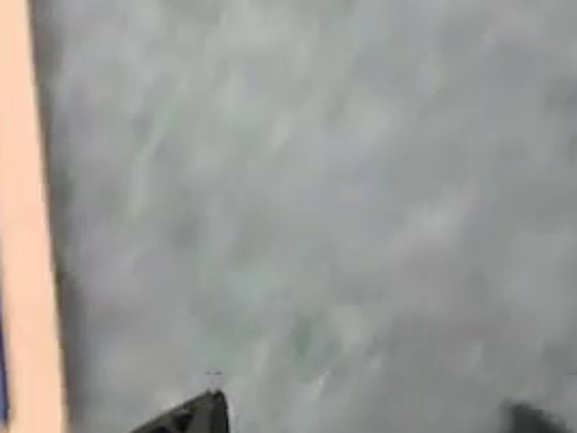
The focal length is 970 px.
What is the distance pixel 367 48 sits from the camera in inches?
8.61

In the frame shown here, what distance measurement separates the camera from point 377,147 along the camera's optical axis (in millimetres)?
214

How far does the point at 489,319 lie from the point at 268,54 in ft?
0.248

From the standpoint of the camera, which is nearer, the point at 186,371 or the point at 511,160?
the point at 186,371

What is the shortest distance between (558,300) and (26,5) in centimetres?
13.0

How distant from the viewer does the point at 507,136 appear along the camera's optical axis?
220 millimetres

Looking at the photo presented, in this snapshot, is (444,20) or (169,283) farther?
(444,20)

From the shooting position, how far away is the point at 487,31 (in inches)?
8.85

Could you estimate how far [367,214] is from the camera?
211mm

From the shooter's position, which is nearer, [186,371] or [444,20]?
[186,371]

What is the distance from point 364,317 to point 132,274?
0.050m

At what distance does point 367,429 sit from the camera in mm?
202

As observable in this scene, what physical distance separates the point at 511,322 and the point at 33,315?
0.333 ft

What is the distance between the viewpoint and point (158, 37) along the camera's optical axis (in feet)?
0.691

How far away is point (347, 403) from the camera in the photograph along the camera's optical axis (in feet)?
0.664

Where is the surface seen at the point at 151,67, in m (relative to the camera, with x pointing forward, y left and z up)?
(0.209, 0.029, 0.031)

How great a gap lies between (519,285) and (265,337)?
0.191ft

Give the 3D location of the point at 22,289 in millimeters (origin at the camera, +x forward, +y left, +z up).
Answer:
(187, 51, -14)

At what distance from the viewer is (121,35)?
0.687ft

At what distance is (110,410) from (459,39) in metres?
0.113

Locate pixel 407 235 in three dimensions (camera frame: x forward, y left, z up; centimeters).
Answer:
(21.2, -2.6, -0.4)
